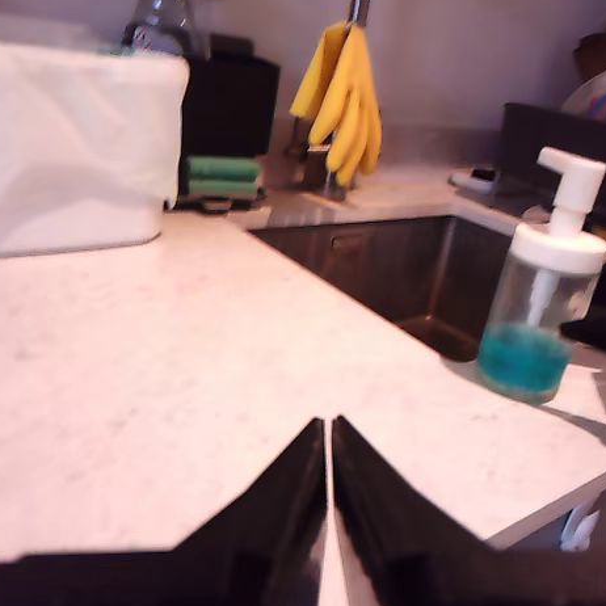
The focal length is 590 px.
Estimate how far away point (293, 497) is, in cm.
9.4
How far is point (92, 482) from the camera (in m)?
0.296
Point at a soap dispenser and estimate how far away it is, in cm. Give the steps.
Position in the image: (554, 262)
Opposite edges: (511, 396), (588, 159)
Span in the image = √((588 − 511)² + (396 − 159)²) = 249 px
True span ≈ 16.8 cm
Depth = focal length × true span / span in the image = 590 × 16.8 / 249 = 39.8 cm
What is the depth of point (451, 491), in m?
0.327
